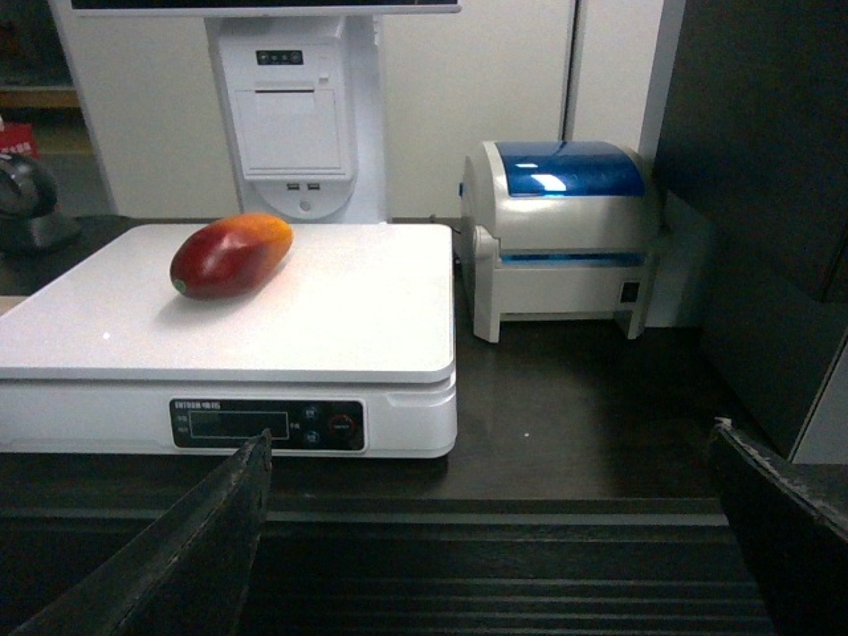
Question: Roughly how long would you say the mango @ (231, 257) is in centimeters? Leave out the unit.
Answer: 10.3

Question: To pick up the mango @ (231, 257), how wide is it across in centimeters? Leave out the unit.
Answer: 6.4

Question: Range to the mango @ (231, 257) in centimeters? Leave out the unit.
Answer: 40.0

